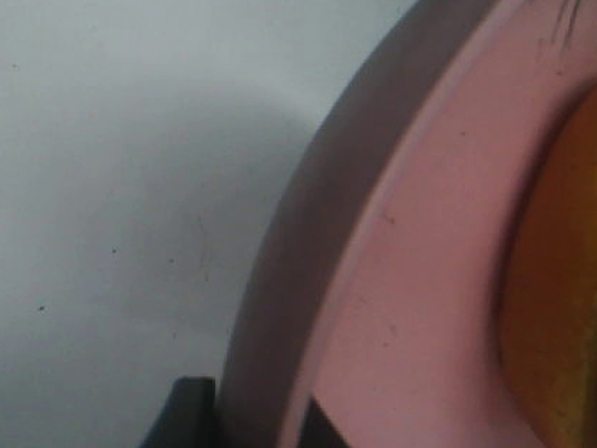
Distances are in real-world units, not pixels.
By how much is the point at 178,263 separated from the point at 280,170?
0.201 feet

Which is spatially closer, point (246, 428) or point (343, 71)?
point (246, 428)

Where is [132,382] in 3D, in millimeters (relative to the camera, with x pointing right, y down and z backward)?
(-65, 62, -276)

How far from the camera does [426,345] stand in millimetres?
145

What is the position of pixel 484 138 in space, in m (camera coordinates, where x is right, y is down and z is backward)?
(0.036, -0.016, -0.143)

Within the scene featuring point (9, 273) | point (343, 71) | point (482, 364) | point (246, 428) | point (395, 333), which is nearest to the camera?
point (246, 428)

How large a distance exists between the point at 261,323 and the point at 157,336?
19.9cm

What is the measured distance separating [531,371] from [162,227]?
16.0 centimetres

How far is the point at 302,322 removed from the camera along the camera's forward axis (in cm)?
8.4

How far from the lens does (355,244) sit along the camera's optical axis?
0.082 meters

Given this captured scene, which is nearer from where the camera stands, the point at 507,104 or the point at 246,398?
the point at 246,398

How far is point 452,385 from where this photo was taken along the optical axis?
0.152 m

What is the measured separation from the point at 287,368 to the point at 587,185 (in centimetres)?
8.5

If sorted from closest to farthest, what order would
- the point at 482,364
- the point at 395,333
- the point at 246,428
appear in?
1. the point at 246,428
2. the point at 395,333
3. the point at 482,364

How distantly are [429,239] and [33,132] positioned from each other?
14.8 centimetres

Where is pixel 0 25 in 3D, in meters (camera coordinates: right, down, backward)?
(-0.092, -0.062, -0.219)

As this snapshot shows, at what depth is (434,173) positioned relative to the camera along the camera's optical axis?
0.449ft

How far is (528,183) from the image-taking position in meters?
0.155

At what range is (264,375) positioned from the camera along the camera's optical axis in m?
0.088

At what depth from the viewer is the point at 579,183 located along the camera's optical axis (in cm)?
14.6

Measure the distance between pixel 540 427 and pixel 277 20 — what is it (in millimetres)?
195

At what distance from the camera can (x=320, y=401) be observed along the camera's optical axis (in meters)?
0.124

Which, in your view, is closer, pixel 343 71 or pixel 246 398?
pixel 246 398
